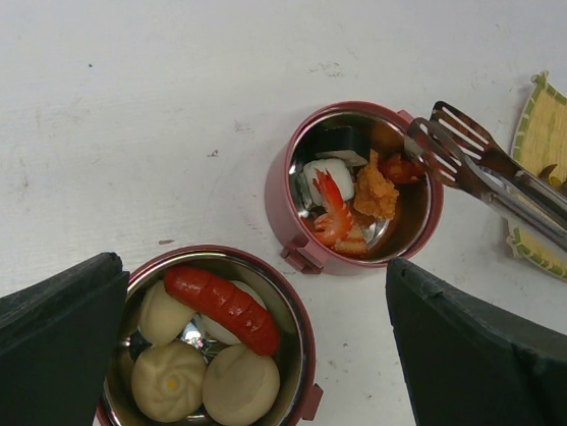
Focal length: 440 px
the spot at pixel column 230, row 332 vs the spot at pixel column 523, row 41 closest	The spot at pixel column 230, row 332
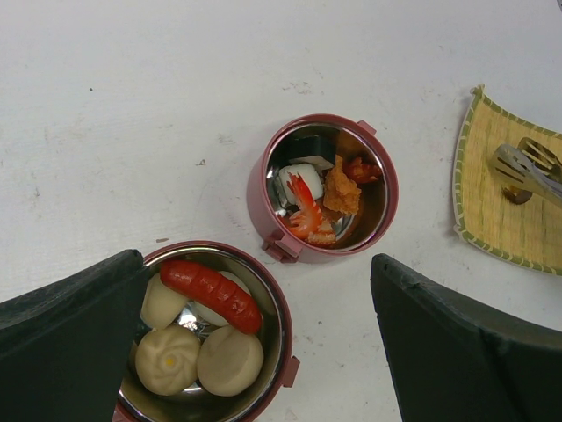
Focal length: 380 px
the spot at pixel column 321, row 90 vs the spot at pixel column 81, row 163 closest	The spot at pixel column 81, row 163
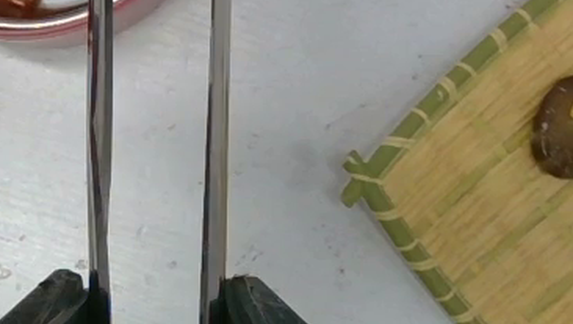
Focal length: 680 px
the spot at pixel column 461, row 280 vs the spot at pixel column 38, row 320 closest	The spot at pixel column 38, row 320
